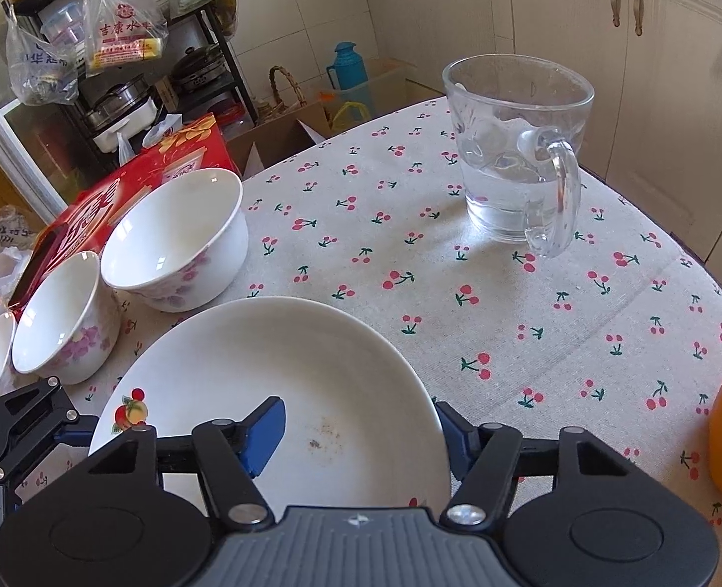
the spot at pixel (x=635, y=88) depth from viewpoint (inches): 23.3
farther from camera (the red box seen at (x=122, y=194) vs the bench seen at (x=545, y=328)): red box
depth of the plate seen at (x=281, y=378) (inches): 6.6
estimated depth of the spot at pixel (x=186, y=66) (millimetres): 1058
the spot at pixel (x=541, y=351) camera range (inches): 6.7
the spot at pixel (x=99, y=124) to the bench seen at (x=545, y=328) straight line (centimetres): 133.3
